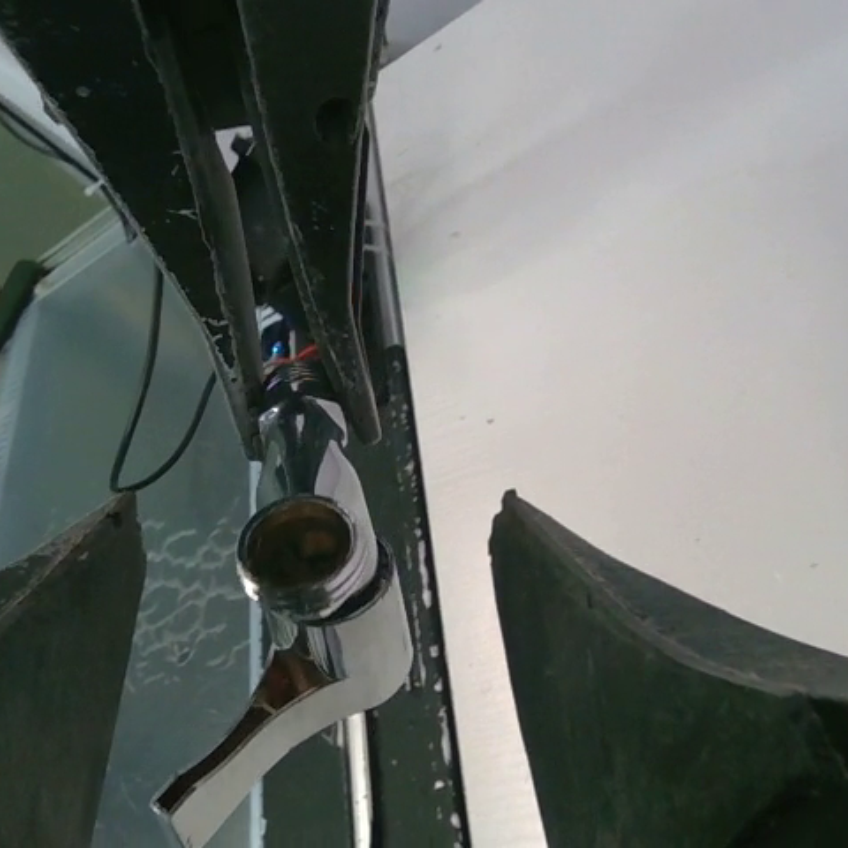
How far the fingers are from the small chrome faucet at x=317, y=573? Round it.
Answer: Around 4 centimetres.
